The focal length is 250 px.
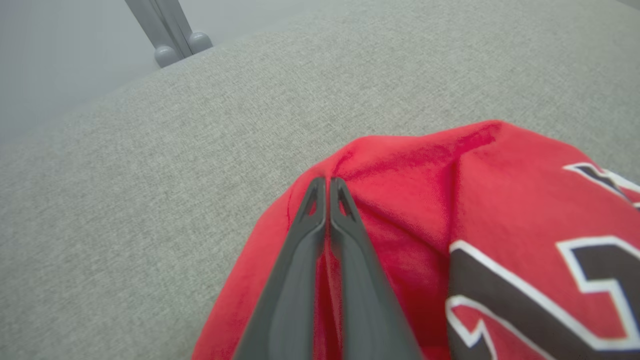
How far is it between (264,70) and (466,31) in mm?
196

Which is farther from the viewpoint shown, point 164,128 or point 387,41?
point 387,41

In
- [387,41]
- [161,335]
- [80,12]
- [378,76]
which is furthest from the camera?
[80,12]

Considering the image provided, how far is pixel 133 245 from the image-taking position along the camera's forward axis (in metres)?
0.129

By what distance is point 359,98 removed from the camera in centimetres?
18.0

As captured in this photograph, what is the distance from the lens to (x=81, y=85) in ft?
1.347

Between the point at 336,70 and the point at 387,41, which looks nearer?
the point at 336,70

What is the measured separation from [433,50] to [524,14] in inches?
5.72

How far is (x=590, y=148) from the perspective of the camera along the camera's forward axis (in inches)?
6.33

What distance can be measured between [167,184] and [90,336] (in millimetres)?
82

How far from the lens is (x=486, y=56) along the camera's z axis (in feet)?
0.684

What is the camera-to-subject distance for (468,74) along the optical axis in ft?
0.641

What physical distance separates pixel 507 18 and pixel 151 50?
55.1cm

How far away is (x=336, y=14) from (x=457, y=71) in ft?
0.451

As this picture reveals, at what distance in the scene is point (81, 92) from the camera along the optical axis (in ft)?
1.367

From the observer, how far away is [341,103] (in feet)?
0.583

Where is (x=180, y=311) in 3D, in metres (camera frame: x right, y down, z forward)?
(-0.066, 0.067, 0.113)

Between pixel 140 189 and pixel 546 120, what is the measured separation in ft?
0.922

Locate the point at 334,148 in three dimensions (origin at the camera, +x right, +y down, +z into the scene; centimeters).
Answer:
(1.0, -1.5, 15.7)

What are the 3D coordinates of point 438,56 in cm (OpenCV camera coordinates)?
(10.2, -9.9, 20.7)

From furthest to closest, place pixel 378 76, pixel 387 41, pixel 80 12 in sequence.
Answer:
pixel 80 12 > pixel 387 41 > pixel 378 76

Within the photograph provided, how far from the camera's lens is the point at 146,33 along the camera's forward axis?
0.419 m

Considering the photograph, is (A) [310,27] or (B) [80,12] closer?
(A) [310,27]
